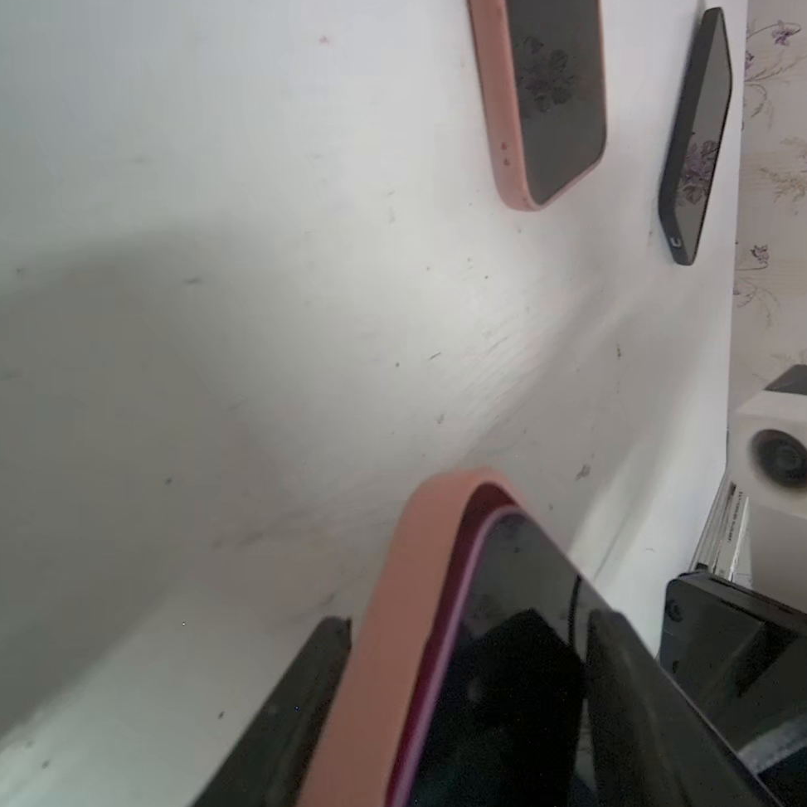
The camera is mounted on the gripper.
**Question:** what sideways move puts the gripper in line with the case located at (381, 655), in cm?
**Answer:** 1.2 cm left.

